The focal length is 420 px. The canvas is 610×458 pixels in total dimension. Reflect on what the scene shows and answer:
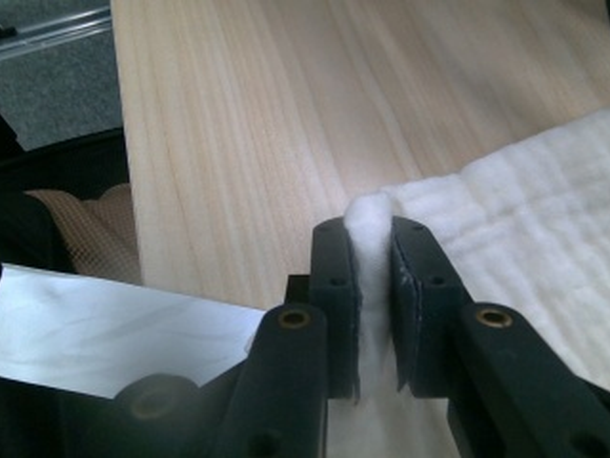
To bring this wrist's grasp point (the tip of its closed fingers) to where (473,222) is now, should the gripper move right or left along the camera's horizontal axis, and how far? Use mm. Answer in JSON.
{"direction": "right", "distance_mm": 34}

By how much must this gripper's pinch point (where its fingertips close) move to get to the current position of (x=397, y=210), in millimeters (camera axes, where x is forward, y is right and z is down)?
(11, 12, -14)

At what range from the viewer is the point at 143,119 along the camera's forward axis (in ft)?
0.482

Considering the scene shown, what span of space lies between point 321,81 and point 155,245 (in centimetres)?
7.8

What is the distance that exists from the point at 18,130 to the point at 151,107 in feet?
3.654

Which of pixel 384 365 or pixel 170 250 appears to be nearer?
pixel 384 365

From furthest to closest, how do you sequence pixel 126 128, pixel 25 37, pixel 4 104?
pixel 25 37 → pixel 4 104 → pixel 126 128

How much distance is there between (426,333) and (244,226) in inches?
2.73

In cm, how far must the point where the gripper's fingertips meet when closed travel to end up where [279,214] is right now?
3.0

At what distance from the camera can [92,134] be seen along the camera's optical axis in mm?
342

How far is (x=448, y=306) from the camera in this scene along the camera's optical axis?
71 mm

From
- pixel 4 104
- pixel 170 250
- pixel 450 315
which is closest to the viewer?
pixel 450 315

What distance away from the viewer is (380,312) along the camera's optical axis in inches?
3.54

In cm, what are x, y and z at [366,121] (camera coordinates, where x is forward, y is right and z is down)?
(13.6, 2.1, -3.6)

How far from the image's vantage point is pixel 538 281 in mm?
109

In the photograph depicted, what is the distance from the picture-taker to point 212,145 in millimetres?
139

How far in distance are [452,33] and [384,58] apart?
0.028m

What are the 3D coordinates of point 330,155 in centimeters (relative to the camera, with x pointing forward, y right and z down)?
(13.2, 0.8, -2.3)

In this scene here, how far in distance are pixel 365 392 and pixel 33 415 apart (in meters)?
0.121

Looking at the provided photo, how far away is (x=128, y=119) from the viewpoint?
0.485 feet

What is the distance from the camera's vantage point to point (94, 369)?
0.104m

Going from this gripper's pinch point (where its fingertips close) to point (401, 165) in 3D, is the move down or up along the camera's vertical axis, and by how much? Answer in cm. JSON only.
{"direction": "up", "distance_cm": 2.8}

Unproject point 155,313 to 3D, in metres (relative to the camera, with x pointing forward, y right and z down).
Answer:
(0.103, -0.036, 0.021)

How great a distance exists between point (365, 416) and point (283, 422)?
0.057m

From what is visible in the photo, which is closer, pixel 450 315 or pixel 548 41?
pixel 450 315

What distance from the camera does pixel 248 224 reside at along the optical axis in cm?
12.6

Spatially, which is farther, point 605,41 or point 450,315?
point 605,41
